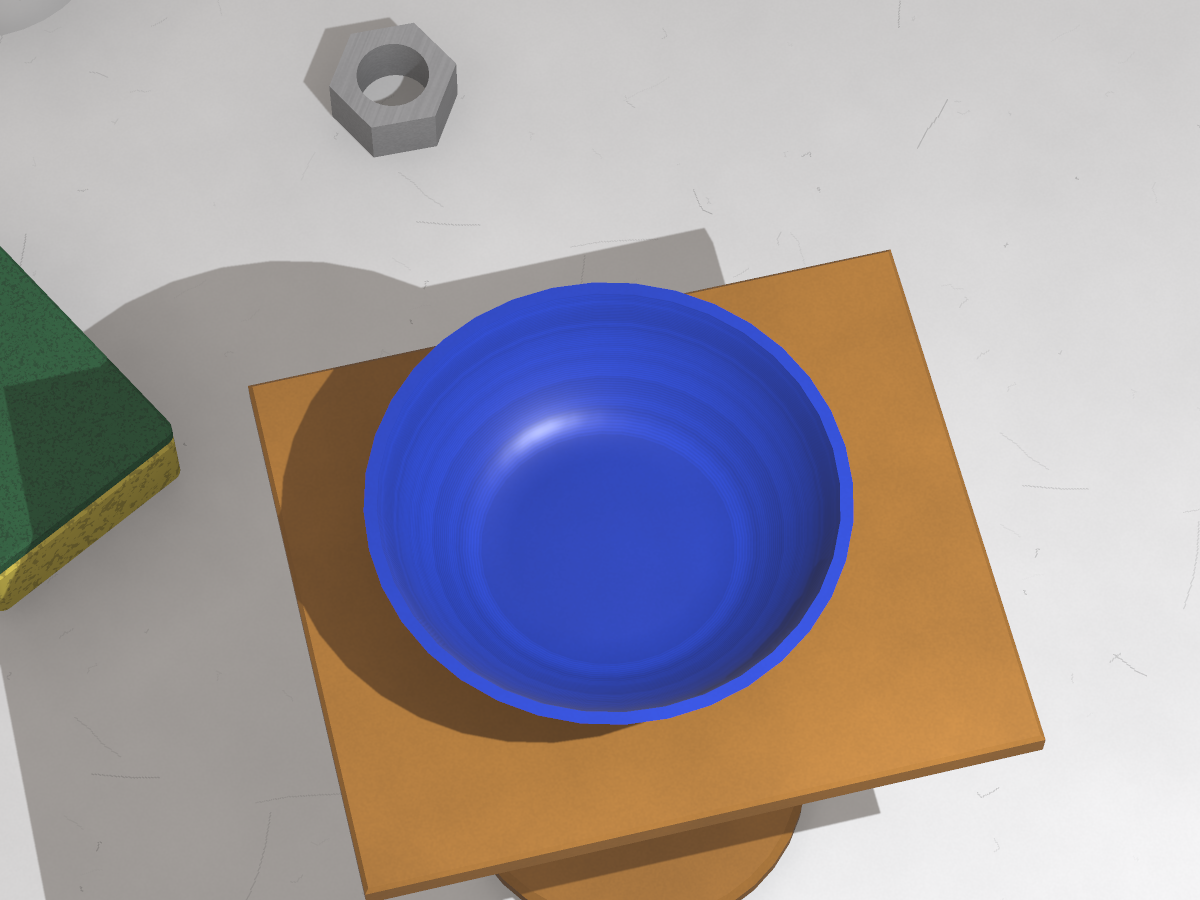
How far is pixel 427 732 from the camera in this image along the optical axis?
0.91 metres

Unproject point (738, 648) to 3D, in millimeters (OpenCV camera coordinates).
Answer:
(32, 46, 909)

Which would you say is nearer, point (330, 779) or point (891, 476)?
point (891, 476)

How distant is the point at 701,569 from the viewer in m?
0.93

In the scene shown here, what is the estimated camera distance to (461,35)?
1.16m

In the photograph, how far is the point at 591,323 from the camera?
0.94m

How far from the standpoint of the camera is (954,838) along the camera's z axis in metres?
1.05

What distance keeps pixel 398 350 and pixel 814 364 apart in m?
0.19

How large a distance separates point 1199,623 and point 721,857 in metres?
0.15

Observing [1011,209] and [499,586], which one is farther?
[1011,209]

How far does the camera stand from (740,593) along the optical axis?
923mm

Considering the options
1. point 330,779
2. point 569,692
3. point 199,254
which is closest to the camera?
point 569,692

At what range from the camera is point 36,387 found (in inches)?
42.34

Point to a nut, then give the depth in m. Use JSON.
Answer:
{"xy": [388, 60], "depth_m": 1.146}

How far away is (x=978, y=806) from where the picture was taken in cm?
105.4

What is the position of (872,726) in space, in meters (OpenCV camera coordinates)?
(0.063, 0.064, 0.915)

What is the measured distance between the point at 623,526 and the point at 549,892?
5.58 inches

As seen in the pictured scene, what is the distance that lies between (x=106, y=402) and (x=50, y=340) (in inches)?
0.98
